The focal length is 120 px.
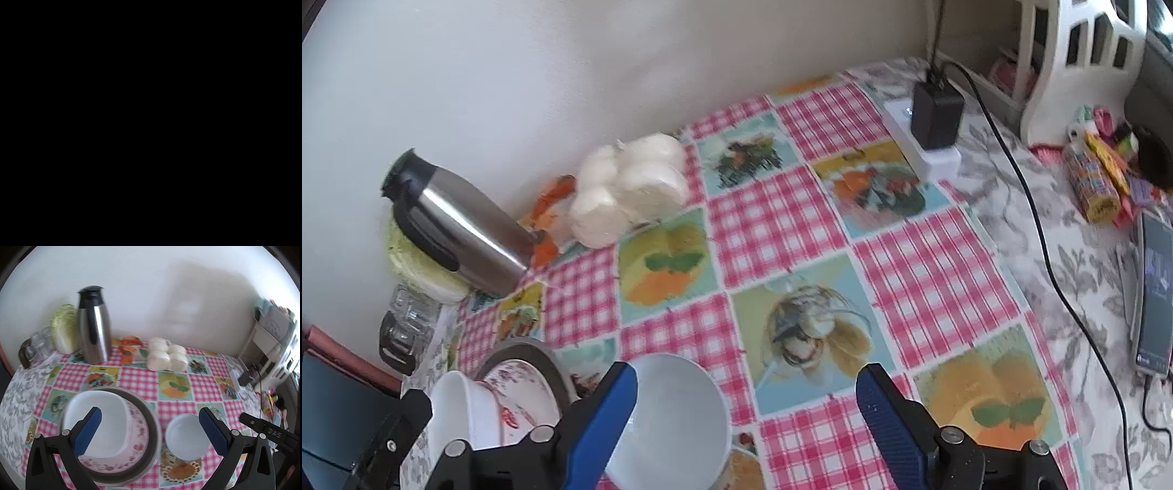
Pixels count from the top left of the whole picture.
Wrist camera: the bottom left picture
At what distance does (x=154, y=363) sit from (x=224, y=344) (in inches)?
19.34

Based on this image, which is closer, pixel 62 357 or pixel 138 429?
pixel 138 429

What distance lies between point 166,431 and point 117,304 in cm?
50.1

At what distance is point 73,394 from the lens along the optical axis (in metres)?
0.300

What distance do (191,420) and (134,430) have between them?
140 mm

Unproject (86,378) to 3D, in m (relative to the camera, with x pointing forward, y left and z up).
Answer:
(0.349, 0.211, -0.012)

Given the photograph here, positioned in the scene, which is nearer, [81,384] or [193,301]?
[81,384]

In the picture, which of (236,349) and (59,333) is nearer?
(59,333)

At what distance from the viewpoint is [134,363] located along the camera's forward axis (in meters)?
0.407

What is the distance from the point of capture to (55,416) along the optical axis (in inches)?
9.53

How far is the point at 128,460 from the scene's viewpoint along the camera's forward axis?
0.585ft

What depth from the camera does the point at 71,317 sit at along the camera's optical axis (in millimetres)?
303

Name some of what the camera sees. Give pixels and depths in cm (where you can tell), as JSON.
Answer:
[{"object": "pink floral plate", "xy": [137, 437], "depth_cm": 22.5}, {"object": "white square bowl", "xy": [111, 425]}, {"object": "cabbage", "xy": [63, 328], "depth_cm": 30.4}, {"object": "orange packet", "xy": [131, 349], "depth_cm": 40.8}, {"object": "steel thermos jug", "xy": [93, 326], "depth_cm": 25.6}, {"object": "dark metal pan", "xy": [150, 415], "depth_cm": 24.5}]

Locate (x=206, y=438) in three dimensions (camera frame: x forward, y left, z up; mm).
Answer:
(225, -136, -153)

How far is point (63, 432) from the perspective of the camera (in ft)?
0.199

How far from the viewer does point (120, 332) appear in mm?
520

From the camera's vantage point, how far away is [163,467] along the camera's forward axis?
0.211m

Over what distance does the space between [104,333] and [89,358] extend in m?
0.109
